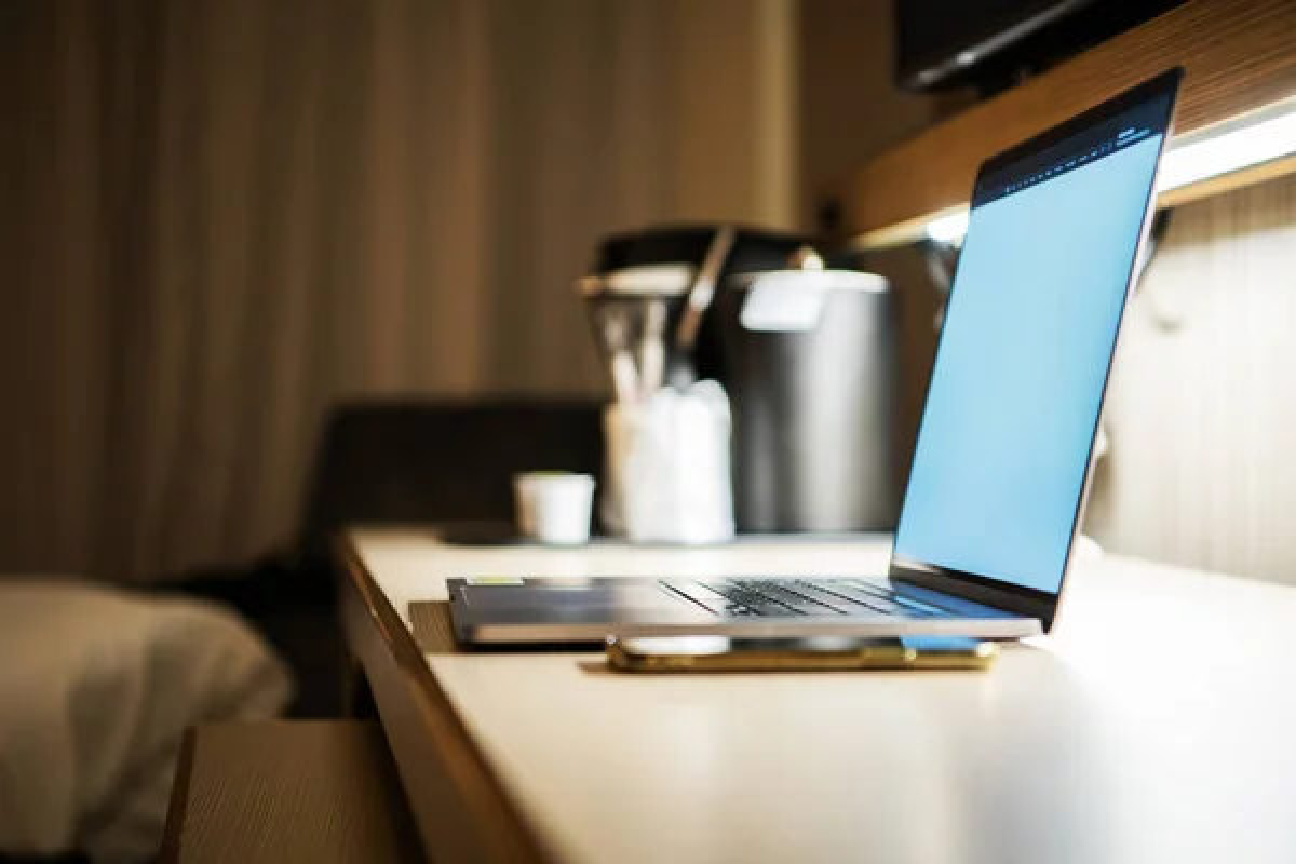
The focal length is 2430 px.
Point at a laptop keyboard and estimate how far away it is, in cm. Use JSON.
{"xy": [800, 597], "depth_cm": 93.9}
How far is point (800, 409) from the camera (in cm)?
140.3
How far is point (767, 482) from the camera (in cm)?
140.8
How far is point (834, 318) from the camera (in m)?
1.407
